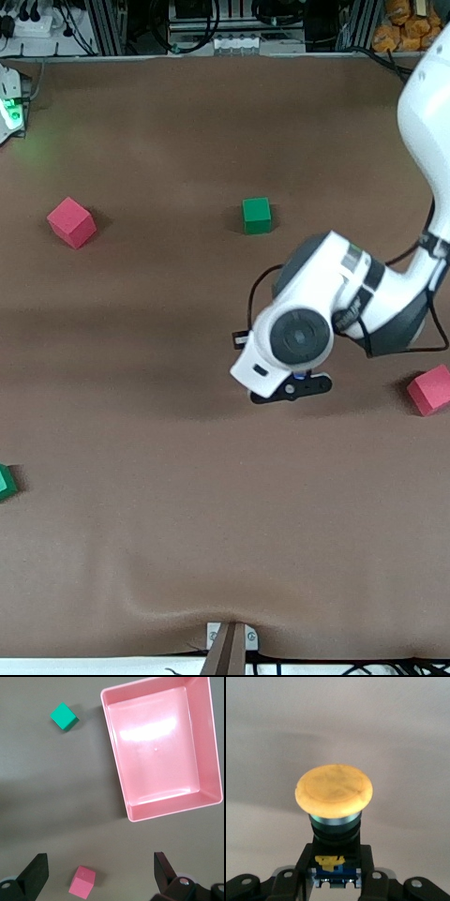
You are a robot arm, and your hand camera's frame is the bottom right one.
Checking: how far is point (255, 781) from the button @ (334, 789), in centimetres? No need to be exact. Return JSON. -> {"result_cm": 13}
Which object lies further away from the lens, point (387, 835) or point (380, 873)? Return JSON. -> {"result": "point (387, 835)"}
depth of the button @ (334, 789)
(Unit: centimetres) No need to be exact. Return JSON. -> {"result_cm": 12}
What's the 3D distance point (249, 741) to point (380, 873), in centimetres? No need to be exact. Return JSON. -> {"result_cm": 15}
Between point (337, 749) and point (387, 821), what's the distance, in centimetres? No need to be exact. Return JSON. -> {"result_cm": 9}
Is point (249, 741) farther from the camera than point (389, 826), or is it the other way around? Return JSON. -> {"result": "point (389, 826)"}
